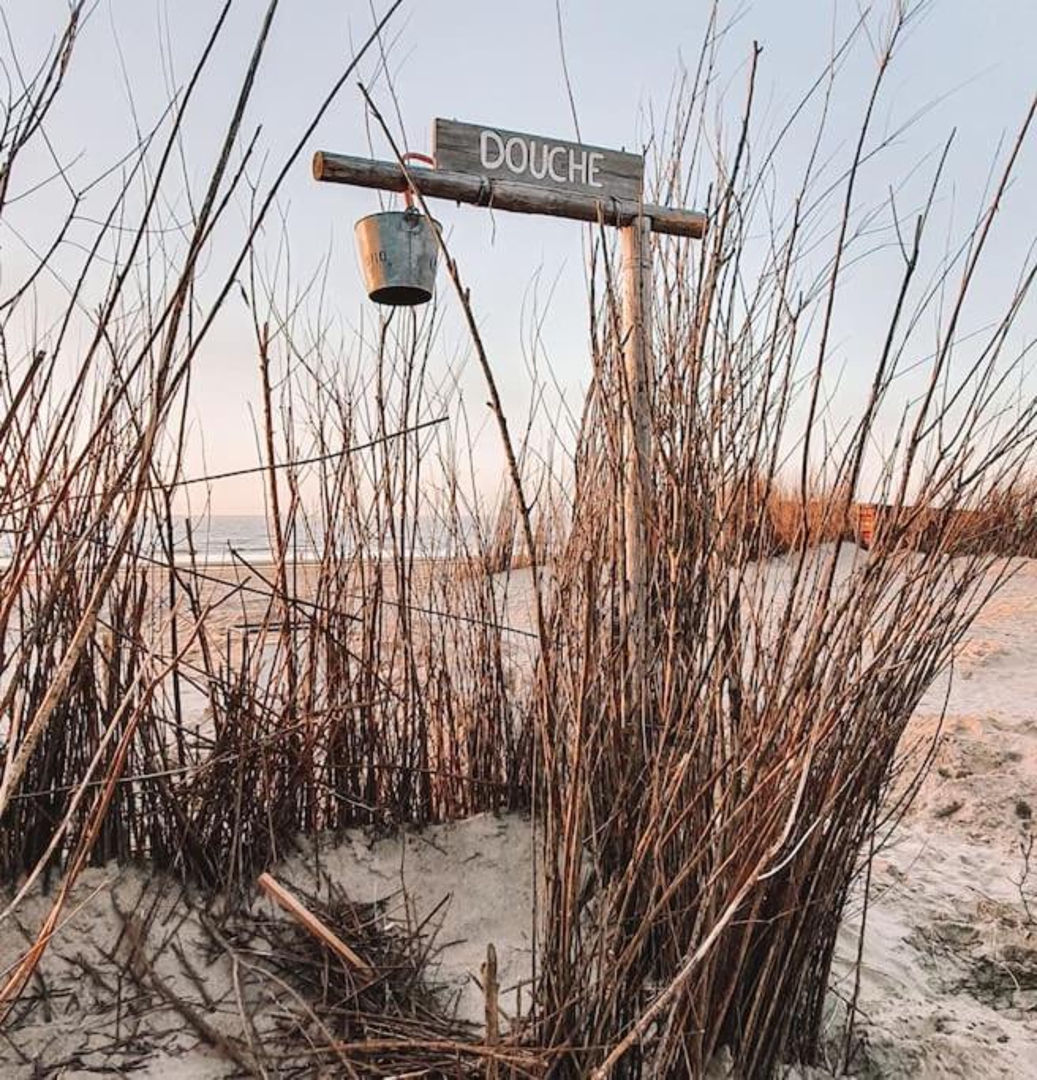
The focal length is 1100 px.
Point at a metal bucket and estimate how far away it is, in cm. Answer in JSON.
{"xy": [399, 256], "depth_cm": 331.5}
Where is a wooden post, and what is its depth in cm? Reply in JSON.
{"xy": [639, 427], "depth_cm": 296.0}
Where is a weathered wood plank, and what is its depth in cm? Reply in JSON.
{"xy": [503, 193], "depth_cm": 341.2}
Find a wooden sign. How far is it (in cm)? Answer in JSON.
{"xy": [538, 160], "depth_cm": 346.2}
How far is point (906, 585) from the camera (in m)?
2.38
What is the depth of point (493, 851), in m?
3.35
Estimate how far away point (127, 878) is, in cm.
292.8
